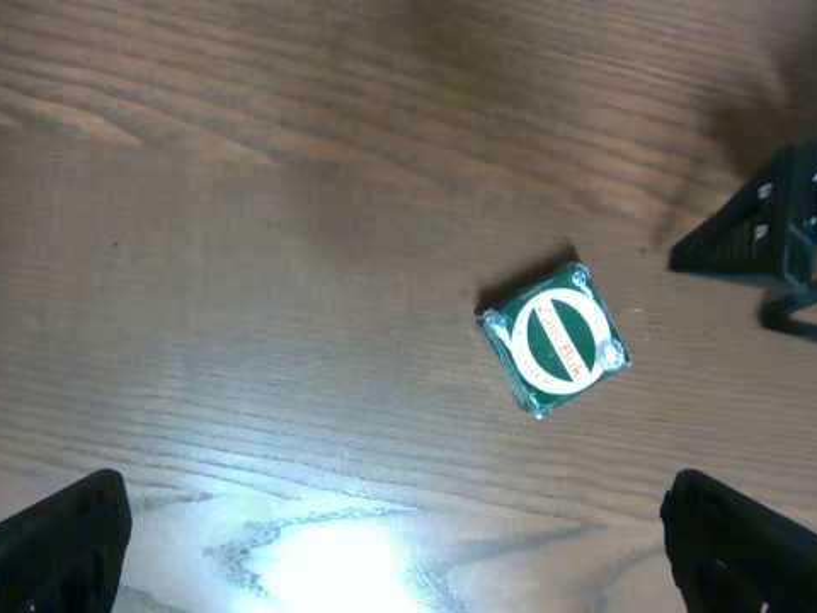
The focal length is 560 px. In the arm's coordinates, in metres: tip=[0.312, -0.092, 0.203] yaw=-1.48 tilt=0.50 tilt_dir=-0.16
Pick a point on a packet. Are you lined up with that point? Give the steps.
Packet: pixel (555, 334)
Where the gripper would land: (340, 379)
Error right in the image ≈ 0.110 m
Error up in the image ≈ 0.026 m
Image right, in the arm's axes = (cos(yaw), sin(yaw)) = (cos(-1.48), sin(-1.48)) = (0.091, -0.996)
Image up, in the arm's axes = (-sin(yaw), cos(yaw)) = (0.996, 0.091)
Move = error right × image right + error up × image up = 0.110 × (0.091, -0.996) + 0.026 × (0.996, 0.091) = (0.036, -0.107) m
Target = tip + move = (0.312, -0.092) + (0.036, -0.107) = (0.348, -0.199) m
Distance to move = √(0.036² + (-0.107)²) = 0.113 m
Lined up (within 0.02 m)? 0.113 ≥ 0.02, so no
